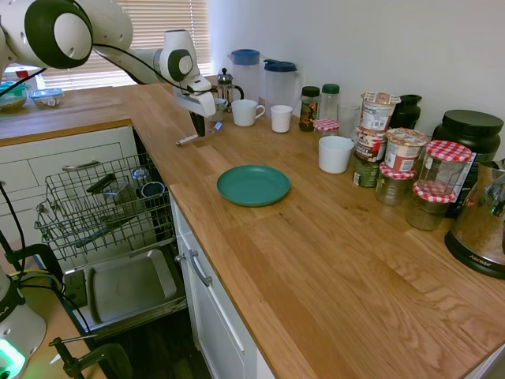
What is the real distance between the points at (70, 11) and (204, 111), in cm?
50.9
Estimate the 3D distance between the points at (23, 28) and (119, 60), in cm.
35.3
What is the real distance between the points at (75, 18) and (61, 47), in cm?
5.2
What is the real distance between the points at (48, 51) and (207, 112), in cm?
52.8
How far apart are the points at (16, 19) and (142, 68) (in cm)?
41.2
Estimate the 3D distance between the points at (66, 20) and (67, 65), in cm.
6.8
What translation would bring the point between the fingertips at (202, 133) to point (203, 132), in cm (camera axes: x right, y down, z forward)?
0.8, -0.4, -1.2
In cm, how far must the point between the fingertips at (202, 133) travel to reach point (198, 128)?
3.1
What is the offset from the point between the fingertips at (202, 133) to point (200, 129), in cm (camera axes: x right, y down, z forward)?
-0.3, -1.1, -3.2
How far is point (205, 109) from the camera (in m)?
0.958
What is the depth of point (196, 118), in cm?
105.5
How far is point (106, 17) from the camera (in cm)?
59.1
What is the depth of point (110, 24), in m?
0.605
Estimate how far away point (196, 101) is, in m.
0.981
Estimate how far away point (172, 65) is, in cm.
83.1
